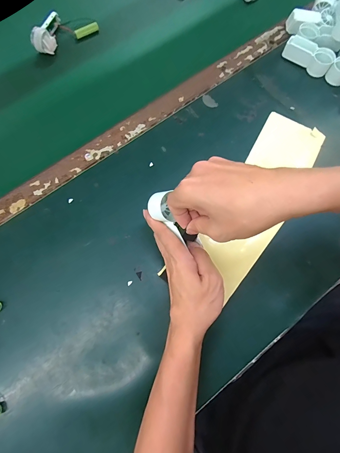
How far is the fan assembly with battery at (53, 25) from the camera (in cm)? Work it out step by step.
Opposite edges: (36, 50), (95, 21)
Real span ≈ 13.2 cm
Span in pixels = √((95 - 36)² + (50 - 21)²) = 66 px
Focal length ≈ 260 px
Depth = focal length · real span / span in pixels = 260 · 13.2 / 66 = 52.0 cm
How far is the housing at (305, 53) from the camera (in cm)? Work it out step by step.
Opposite edges: (284, 46), (330, 67)
Real span ≈ 9.6 cm
Span in pixels = √((330 - 284)² + (67 - 46)²) = 51 px
Depth = focal length · real span / span in pixels = 260 · 9.6 / 51 = 48.9 cm
